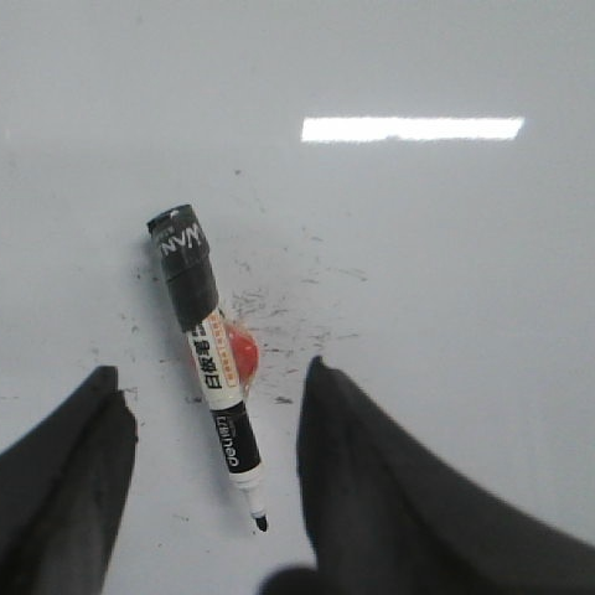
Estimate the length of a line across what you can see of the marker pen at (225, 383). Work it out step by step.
True size ≈ 12.7 cm
Opposite edges: (169, 209), (262, 498)
Size in the image = √((262 - 169)² + (498 - 209)²) = 304 px
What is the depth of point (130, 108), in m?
0.248
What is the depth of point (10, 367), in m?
0.274
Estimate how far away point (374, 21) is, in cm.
23.5
